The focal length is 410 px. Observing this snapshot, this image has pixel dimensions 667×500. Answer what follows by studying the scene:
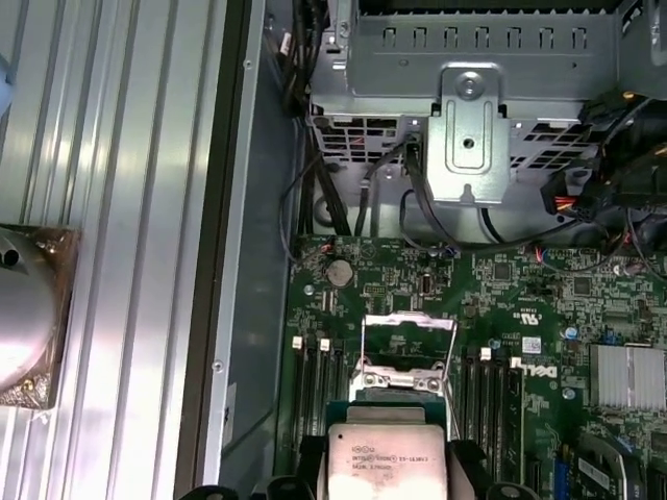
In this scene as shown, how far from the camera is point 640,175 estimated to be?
23.7 cm

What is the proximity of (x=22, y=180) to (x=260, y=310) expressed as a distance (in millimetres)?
304

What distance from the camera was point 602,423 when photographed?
29.1 centimetres

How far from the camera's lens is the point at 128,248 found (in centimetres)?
37.0

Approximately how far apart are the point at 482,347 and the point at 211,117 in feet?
1.000

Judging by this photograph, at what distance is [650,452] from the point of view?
285 mm

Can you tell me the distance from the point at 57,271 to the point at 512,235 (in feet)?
1.277

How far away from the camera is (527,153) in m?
0.296

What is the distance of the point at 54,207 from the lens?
38.2 centimetres

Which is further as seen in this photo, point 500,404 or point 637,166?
point 500,404

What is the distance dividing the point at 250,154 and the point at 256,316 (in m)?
0.105

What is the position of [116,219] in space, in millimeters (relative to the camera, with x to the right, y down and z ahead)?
(-199, -33, 375)

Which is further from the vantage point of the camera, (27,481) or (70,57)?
(70,57)

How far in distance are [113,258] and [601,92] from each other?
393 mm

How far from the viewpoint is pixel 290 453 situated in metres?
0.308

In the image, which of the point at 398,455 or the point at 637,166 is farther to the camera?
the point at 637,166

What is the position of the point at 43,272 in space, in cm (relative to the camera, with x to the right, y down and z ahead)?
(-25.2, 1.5, 35.3)

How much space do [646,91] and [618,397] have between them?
0.200m

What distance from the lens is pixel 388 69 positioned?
254 millimetres

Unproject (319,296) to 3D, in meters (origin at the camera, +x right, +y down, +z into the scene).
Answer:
(-0.011, 0.032, 0.323)

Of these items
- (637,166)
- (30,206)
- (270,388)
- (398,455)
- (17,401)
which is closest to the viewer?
(398,455)

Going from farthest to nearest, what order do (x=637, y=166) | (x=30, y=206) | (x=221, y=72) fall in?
(x=30, y=206) → (x=637, y=166) → (x=221, y=72)

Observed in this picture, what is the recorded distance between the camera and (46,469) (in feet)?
1.154
